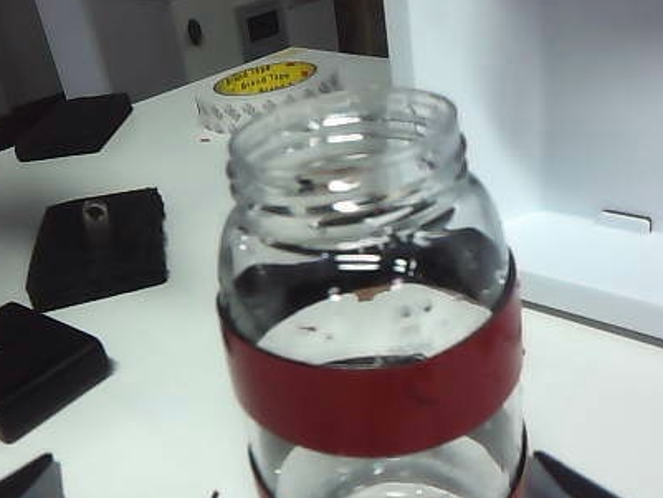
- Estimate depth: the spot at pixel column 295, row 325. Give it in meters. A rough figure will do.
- Roughly 0.13 meters
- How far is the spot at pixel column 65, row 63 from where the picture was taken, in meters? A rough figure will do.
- Roughly 2.19 meters
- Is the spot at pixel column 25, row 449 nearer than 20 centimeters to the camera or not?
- Nope
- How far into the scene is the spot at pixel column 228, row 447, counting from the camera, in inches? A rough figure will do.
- Roughly 10 inches
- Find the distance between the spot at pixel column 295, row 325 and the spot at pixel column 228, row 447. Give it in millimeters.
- Roughly 135 millimeters
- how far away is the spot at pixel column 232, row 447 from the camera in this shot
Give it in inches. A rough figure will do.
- Roughly 10 inches
